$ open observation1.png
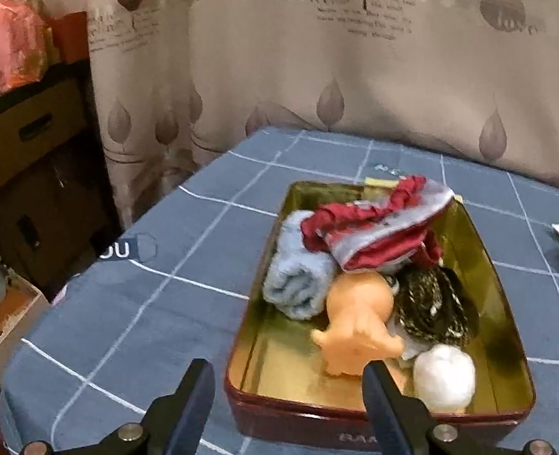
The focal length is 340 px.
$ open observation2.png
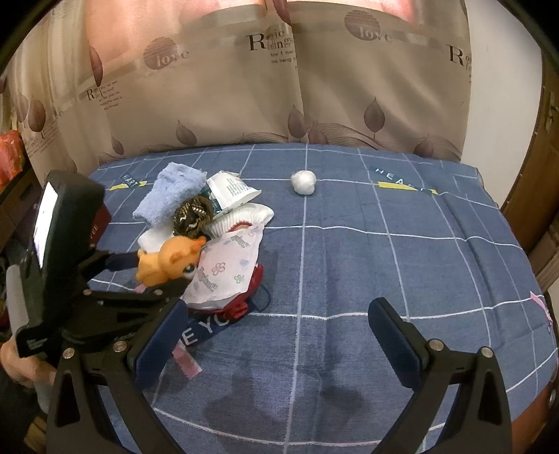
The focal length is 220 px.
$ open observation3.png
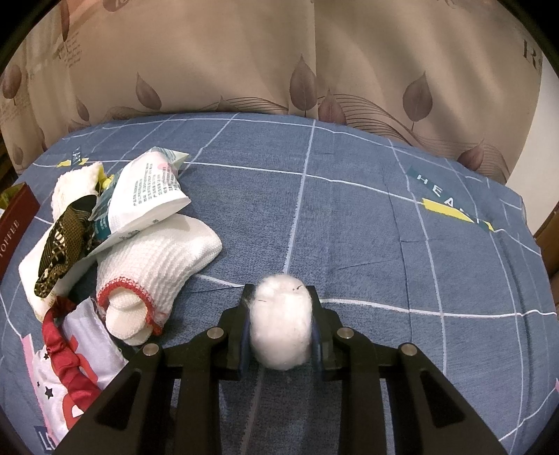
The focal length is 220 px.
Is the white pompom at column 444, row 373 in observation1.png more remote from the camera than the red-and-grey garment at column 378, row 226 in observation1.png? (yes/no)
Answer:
No
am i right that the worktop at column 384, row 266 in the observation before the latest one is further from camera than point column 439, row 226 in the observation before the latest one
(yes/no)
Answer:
No
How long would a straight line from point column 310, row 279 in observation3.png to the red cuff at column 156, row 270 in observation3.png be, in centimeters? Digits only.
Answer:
9.0
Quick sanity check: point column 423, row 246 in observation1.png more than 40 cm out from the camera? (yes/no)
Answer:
No
